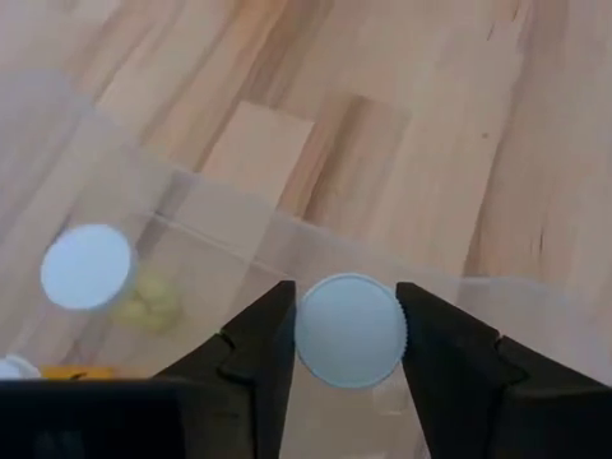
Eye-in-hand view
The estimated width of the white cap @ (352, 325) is 2.4 centimeters.
